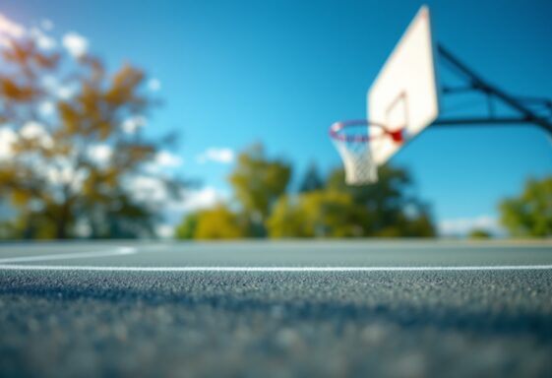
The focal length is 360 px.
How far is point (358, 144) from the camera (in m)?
3.136
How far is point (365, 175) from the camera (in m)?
3.253
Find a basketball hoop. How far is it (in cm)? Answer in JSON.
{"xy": [360, 148], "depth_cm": 317.0}
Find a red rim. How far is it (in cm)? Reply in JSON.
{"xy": [361, 136], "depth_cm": 309.6}
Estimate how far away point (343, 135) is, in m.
3.059
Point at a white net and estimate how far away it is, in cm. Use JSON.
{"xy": [357, 161], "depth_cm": 324.1}
